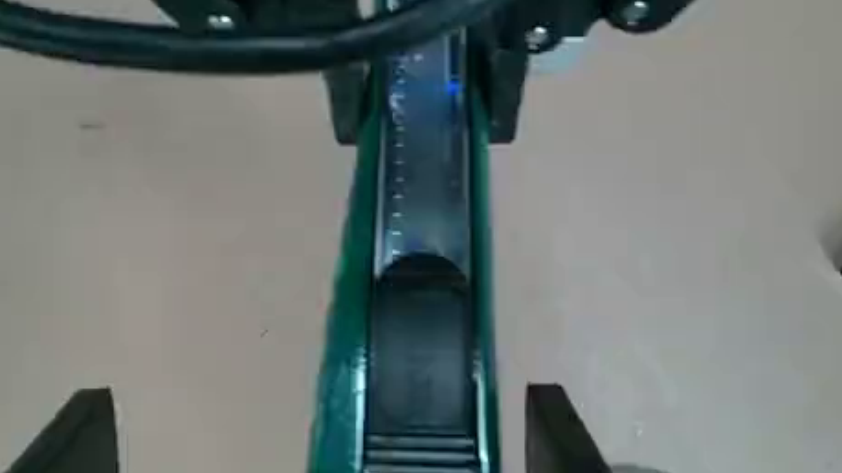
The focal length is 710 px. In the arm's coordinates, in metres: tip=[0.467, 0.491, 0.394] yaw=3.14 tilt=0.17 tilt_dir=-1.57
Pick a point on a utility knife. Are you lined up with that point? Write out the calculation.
Utility knife: pixel (408, 307)
Going straight down, the gripper lands at: (326, 391)
Offset right in the image ~ 0.018 m
Offset up in the image ~ 0.022 m
Image right, in the arm's axes = (cos(yaw), sin(yaw)) = (cos(3.14), sin(3.14)) = (-1.000, 0.002)
Image up, in the arm's axes = (-sin(yaw), cos(yaw)) = (-0.002, -1.000)
Move = offset right * image right + offset up * image up = 0.018 * (-1.000, 0.002) + 0.022 * (-0.002, -1.000) = (-0.018, -0.022) m
New position = tip + move = (0.467, 0.491) + (-0.018, -0.022) = (0.449, 0.469) m
Distance to move = sqrt((-0.018)**2 + (-0.022)**2) = 0.028 m
Lined up (within 0.02 m)? 0.028 >= 0.02, so no
